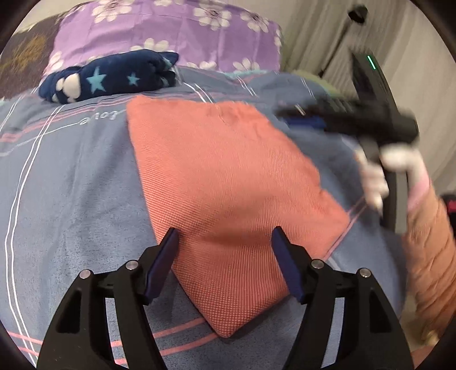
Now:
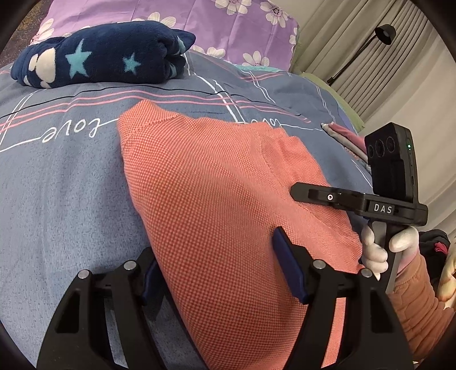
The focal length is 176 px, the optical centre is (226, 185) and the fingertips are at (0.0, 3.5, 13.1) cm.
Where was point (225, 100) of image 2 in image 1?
[201, 94]
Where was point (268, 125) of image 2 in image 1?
[233, 103]
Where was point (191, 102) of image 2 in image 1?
[175, 98]
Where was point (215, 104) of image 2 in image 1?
[192, 97]
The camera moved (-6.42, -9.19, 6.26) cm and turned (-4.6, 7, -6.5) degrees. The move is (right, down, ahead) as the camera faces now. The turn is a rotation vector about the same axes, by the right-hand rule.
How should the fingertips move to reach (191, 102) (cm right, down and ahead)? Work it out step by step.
Same point in image 1: (175, 98)
Lens distortion: too large to triangulate
Depth ≈ 19.5 cm
Right of the camera ≈ -4.3 cm
Down from the camera ≈ -10.0 cm
From the fingertips = (right, down, depth) - fingertips = (-4.3, -10.0, 19.5) - (0.0, 3.5, 13.1) = (-4.3, -13.5, 6.4) cm
Between the fingers? no
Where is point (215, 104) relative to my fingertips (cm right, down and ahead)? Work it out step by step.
Same point in image 1: (192, 97)
Lens distortion: too large to triangulate
Depth ≈ 21.5 cm
Right of the camera ≈ -1.4 cm
Down from the camera ≈ -10.7 cm
From the fingertips = (right, down, depth) - fingertips = (-1.4, -10.7, 21.5) - (0.0, 3.5, 13.1) = (-1.4, -14.2, 8.4) cm
Between the fingers? no
